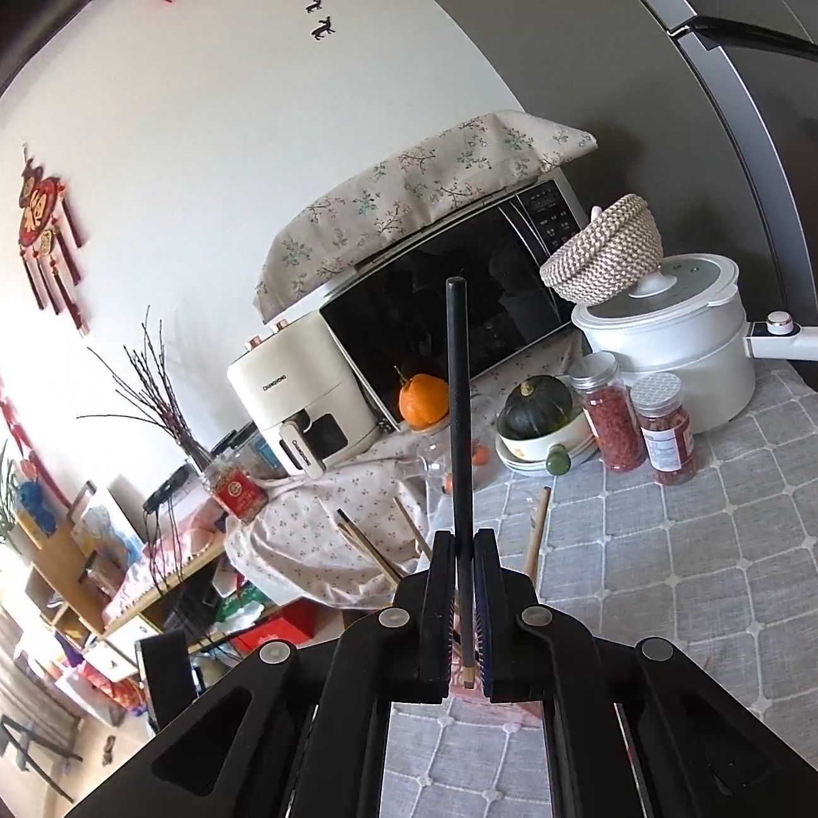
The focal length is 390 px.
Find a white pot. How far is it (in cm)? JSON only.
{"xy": [682, 322], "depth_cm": 34.3}
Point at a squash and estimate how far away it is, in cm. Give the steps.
Location: (538, 407)
Opposite edges: (521, 383), (544, 435)
Size in the image = √((544 − 521)² + (435 − 383)²) = 57 px
Physical size ≈ 7.9 cm
Distance from the camera = focal length × physical size ÷ size in the image = 390 × 7.9 ÷ 57 = 54.1 cm
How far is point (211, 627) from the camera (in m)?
0.830
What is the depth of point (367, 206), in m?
0.484
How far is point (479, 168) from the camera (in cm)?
48.0
